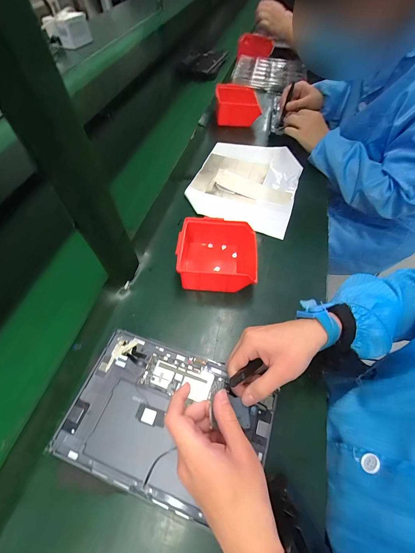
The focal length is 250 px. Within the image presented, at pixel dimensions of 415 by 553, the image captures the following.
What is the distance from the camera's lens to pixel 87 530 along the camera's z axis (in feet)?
0.96

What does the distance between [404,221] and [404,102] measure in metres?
0.29

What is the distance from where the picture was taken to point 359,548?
0.792 feet

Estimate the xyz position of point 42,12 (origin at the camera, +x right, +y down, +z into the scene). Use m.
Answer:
(-0.696, -1.110, 1.062)

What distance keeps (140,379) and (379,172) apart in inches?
25.02

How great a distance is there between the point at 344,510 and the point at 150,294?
0.37 m

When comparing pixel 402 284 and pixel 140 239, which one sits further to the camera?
pixel 140 239

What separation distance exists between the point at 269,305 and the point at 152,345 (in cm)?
20.6

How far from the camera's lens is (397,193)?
0.54 meters

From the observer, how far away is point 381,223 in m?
0.71

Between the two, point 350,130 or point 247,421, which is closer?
point 247,421

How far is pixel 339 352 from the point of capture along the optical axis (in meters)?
0.32

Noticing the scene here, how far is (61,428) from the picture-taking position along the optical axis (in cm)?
32.2

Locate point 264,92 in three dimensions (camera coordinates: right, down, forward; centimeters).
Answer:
(20.8, -67.6, 92.8)

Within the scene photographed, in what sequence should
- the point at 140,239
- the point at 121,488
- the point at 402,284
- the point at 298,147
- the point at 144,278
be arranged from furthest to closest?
1. the point at 298,147
2. the point at 140,239
3. the point at 144,278
4. the point at 402,284
5. the point at 121,488

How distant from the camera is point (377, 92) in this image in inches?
24.62

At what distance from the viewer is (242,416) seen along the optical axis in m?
0.28

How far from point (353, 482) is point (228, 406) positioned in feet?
0.57

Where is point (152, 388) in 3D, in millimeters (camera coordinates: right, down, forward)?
(-76, 155, 351)

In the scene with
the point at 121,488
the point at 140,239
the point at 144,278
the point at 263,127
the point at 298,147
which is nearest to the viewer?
the point at 121,488

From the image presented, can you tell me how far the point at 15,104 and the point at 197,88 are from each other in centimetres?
102.5

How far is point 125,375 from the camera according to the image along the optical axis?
14.18 inches

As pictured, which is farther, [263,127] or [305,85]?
[263,127]
